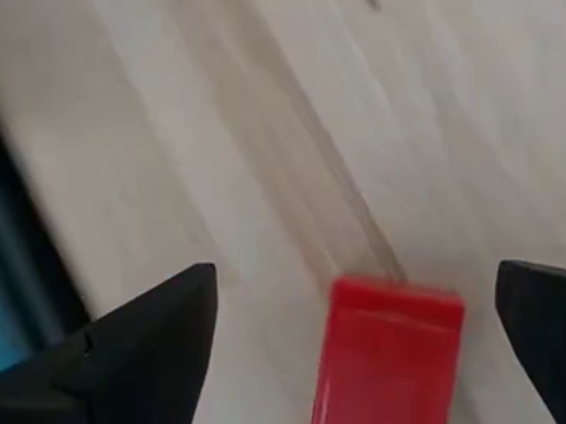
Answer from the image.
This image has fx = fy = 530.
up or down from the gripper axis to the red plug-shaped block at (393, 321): down
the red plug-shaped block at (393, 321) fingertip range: 3.0 cm
